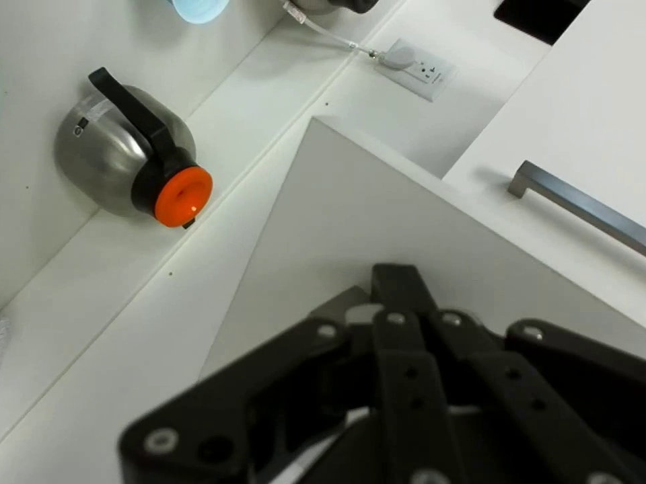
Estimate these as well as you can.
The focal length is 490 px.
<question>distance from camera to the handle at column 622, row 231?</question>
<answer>approximately 33.7cm</answer>
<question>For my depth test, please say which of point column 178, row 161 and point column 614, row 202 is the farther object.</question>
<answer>point column 178, row 161</answer>
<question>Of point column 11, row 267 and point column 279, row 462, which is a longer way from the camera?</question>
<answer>point column 11, row 267</answer>
